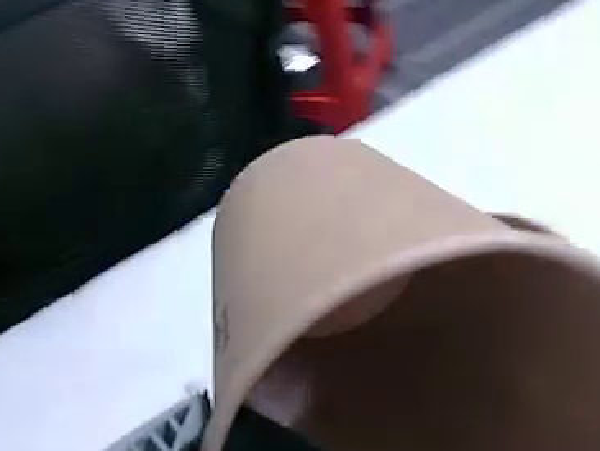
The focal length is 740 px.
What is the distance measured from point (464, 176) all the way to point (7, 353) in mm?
318

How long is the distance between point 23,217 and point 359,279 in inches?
22.97

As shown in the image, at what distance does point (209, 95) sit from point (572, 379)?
1.790 ft

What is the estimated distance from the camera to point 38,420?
442 millimetres

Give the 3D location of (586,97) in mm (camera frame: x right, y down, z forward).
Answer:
(187, -83, 513)

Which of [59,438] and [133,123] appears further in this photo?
[133,123]

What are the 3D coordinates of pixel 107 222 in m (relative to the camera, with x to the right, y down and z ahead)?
(-0.182, -0.003, 0.693)

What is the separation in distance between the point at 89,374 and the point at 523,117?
0.328 m

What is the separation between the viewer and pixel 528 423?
16.7cm

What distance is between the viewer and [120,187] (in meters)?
0.672

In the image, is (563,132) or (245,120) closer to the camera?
(563,132)

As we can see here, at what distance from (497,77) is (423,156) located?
8.4 centimetres

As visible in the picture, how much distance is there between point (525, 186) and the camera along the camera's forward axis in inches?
18.88

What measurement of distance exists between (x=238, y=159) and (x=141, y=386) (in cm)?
34.4

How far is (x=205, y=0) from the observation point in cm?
59.5

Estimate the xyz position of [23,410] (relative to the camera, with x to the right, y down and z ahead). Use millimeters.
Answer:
(-171, 115, 447)

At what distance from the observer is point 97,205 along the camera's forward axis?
0.670 metres

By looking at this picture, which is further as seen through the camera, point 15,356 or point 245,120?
point 245,120

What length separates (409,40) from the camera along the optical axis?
5.280 ft

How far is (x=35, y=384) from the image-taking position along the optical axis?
17.92 inches

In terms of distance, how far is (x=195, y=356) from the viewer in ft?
1.479
